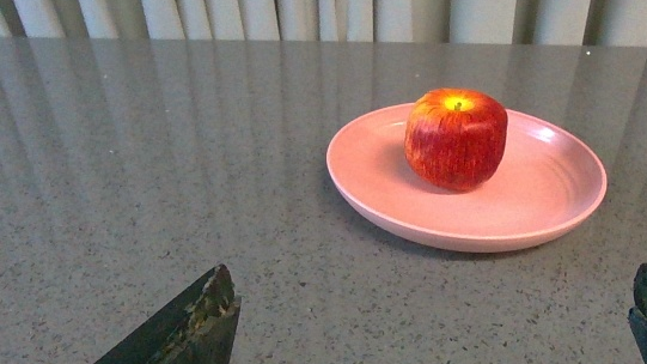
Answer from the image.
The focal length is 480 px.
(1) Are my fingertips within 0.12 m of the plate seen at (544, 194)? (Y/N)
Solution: N
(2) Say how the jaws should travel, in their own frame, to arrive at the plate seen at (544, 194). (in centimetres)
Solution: 10.8 right, 11.6 down, 21.0 forward
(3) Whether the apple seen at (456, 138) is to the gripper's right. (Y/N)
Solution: Y
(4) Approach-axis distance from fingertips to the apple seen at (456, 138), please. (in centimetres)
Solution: 19.9
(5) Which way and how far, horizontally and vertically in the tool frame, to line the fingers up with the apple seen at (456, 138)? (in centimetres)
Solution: 3.9 right, 6.6 down
